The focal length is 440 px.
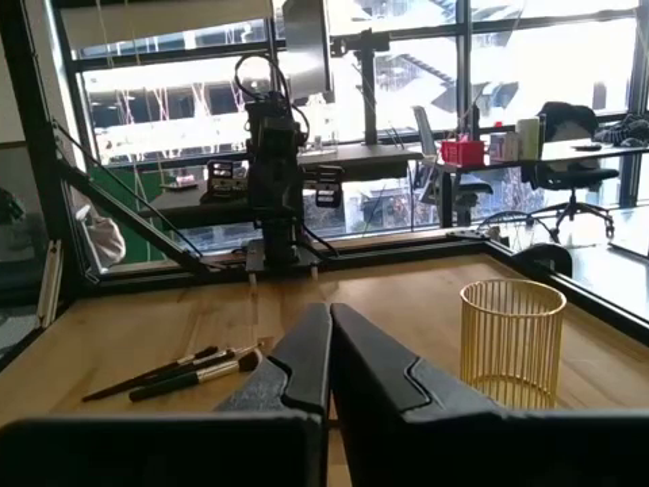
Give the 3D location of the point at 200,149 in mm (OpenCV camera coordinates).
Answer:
(-858, -648, 2981)

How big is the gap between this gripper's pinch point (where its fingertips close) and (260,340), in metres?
0.46

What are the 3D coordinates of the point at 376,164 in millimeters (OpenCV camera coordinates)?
(139, -215, 1213)

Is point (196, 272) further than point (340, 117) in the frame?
No

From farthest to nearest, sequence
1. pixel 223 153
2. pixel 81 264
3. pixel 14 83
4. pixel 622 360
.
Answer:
pixel 223 153 > pixel 81 264 > pixel 14 83 > pixel 622 360

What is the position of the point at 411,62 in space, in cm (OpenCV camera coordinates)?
(64.3, -134.8, 332.9)

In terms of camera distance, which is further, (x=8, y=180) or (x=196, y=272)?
(x=8, y=180)

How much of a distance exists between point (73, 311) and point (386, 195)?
9.472 ft

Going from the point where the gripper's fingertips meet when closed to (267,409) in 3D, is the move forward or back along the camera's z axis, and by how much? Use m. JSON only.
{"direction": "back", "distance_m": 0.051}

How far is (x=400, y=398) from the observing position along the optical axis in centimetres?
6.3

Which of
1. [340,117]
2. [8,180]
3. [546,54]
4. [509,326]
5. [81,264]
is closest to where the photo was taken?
[509,326]

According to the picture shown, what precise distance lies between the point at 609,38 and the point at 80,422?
4.29 meters

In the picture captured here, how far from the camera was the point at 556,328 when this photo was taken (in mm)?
354

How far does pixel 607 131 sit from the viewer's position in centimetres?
284.5

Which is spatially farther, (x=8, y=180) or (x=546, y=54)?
(x=546, y=54)

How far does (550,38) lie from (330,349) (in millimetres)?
4004

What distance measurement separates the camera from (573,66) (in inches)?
135.39

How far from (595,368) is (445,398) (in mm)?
467

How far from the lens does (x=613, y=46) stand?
3433 millimetres

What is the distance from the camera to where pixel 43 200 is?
663 millimetres

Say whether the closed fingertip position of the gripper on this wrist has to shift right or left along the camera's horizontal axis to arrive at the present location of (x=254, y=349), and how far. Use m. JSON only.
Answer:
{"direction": "left", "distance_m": 0.086}

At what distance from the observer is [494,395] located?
37.9cm

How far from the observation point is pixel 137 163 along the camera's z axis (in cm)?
296.0

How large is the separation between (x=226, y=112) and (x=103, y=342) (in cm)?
261.4

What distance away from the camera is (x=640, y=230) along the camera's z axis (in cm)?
342.2

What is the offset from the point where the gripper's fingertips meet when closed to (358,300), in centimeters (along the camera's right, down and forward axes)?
(4.6, 6.5, 53.4)

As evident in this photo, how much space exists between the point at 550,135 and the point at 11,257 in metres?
3.12
